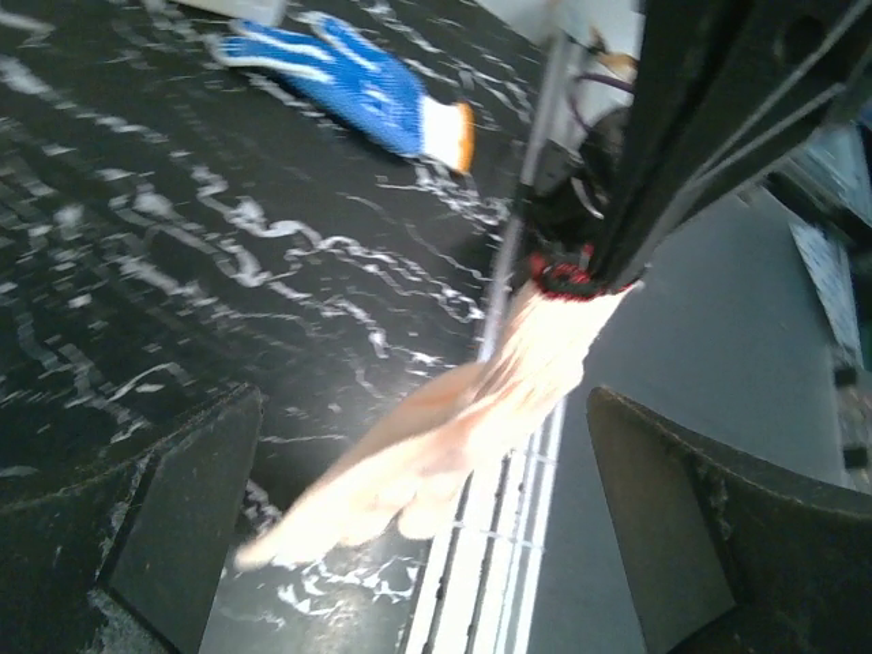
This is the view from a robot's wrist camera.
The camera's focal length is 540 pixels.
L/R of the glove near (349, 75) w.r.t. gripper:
left
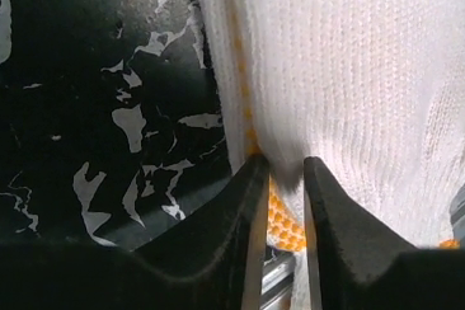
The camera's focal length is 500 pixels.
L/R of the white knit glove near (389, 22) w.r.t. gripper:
right
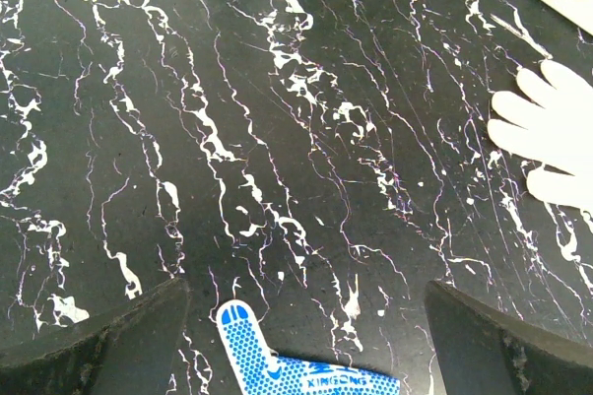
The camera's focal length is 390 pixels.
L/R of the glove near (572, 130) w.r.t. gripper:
right
